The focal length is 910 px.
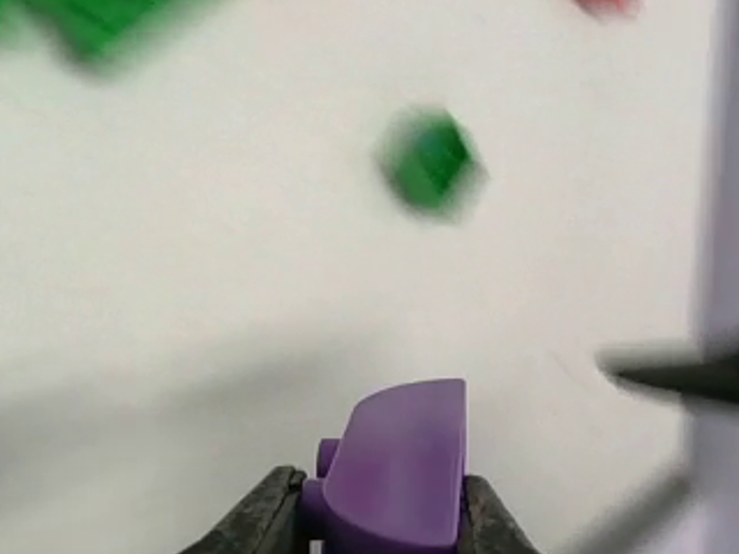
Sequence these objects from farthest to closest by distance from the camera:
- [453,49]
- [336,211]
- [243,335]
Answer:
[453,49], [336,211], [243,335]

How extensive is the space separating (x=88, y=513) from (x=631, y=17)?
445 millimetres

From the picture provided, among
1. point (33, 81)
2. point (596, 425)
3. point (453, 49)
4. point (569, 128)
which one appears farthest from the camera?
point (596, 425)

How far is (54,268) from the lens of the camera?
0.288 meters

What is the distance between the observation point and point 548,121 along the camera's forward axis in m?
0.515

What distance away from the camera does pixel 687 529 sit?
2.612 ft

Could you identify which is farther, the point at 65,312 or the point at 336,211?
the point at 336,211

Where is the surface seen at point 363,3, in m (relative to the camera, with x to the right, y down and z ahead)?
(-0.002, -0.110, 0.386)

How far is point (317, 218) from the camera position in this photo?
378 mm

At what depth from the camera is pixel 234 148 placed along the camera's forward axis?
339 millimetres

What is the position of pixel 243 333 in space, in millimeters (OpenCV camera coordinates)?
(-48, 22, 353)

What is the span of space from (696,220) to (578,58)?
0.243 meters

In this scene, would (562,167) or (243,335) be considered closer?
(243,335)

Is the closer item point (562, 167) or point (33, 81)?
point (33, 81)

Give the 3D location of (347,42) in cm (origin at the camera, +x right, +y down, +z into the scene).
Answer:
(-0.8, -9.3, 38.0)

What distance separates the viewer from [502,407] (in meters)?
0.515

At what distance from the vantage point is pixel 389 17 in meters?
0.399

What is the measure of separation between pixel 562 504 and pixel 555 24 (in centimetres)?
30.5

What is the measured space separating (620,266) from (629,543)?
232 millimetres

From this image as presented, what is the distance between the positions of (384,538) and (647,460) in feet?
2.127

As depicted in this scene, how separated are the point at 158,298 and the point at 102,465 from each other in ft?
0.197

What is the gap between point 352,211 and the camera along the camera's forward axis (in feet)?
1.295

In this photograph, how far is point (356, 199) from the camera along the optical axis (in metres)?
0.395
